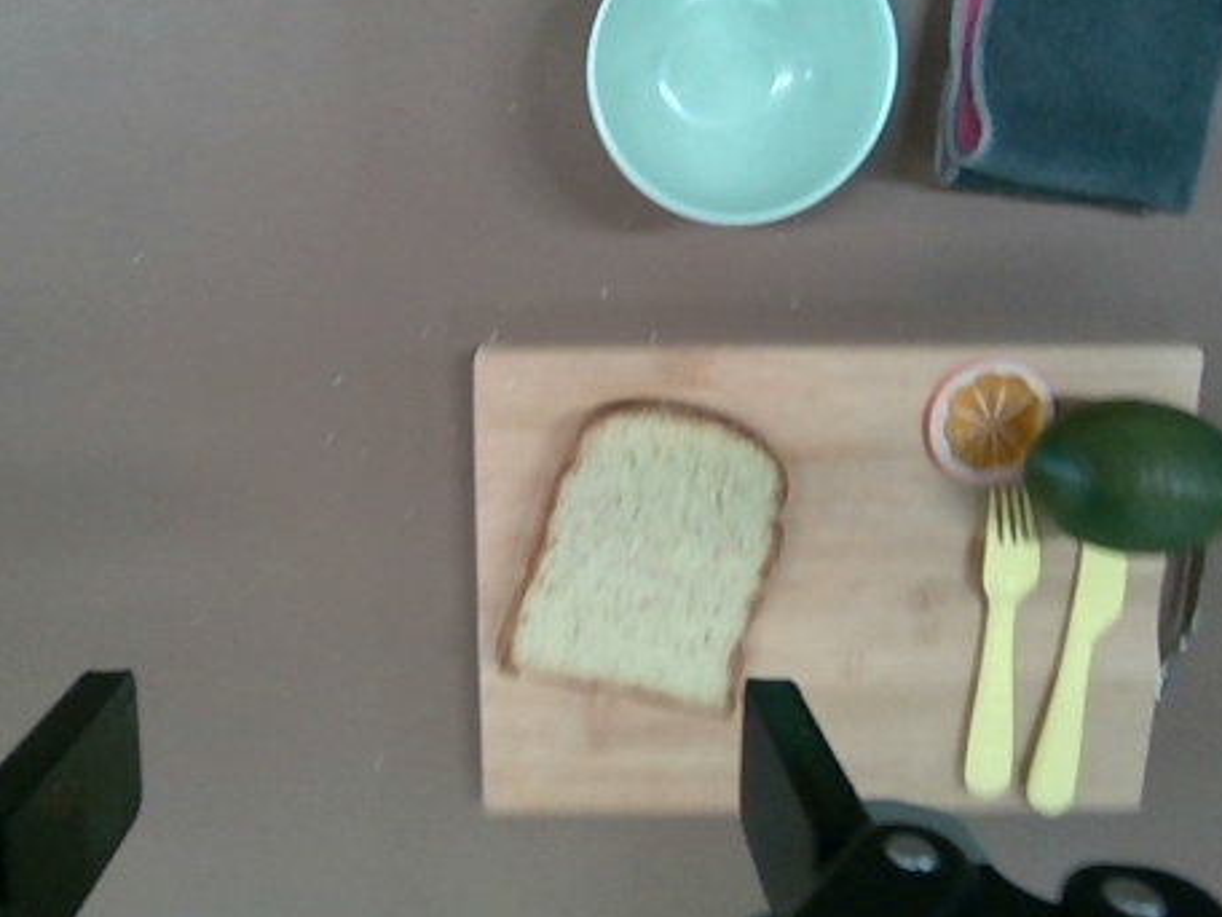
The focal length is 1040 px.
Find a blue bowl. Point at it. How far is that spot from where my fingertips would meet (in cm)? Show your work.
Where the fingertips would meet: at (450, 704), depth ≈ 16.4 cm
Blue bowl: at (740, 41), depth ≈ 43.8 cm
Ahead = object depth - fingertip depth = 43.8 - 16.4 = 27.4 cm
Right of the fingertips ≈ 10.5 cm
Down from the fingertips ≈ -18.0 cm
Distance = √(ahead² + right² + down²) = √(27.4² + 10.5² + (-18.0)²) = 34.4 cm
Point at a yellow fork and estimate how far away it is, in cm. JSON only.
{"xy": [1008, 537], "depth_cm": 47.8}
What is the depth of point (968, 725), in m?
0.510
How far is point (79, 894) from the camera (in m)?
0.130
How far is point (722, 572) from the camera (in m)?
0.485
